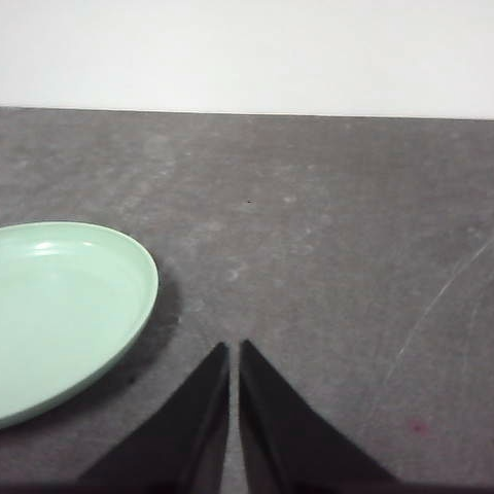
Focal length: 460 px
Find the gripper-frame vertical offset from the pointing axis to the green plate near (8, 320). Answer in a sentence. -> You'd move 90 millimetres down.
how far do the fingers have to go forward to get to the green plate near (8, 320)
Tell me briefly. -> Still 174 millimetres.
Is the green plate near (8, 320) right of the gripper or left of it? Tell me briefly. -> Hmm, left.
